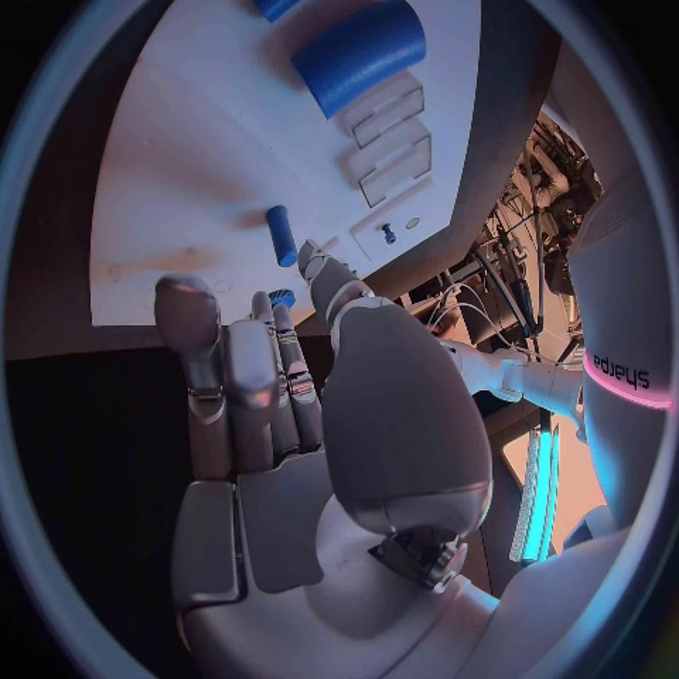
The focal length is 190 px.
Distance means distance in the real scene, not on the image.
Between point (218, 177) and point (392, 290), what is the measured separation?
542 mm

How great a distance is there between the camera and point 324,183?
0.14 metres

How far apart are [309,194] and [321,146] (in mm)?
40

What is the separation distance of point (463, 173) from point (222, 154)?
273mm

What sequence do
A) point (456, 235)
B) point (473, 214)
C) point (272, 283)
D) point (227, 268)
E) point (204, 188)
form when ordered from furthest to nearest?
point (456, 235), point (473, 214), point (272, 283), point (227, 268), point (204, 188)

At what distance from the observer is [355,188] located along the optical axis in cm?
16.2

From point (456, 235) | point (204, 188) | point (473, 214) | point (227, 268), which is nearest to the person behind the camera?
point (204, 188)

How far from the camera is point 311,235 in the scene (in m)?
0.20

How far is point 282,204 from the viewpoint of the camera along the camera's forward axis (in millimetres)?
144

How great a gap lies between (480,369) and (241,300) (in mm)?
498

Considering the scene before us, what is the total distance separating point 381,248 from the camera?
11.02 inches

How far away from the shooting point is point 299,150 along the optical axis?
108mm

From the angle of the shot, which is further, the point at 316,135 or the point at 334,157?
the point at 334,157

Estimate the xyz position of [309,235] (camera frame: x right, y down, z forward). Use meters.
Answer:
(-0.028, -0.090, 0.196)

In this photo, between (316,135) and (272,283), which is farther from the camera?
(272,283)

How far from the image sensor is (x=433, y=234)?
315 mm

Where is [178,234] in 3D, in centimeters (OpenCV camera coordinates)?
(-12.4, -6.7, 11.3)

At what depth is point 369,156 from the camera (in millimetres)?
116

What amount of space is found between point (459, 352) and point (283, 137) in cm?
42.3

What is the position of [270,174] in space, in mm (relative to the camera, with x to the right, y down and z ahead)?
(-47, -96, 115)

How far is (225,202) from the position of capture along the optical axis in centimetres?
11.6

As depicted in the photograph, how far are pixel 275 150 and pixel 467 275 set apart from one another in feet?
4.94

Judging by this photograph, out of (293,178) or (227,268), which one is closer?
(293,178)
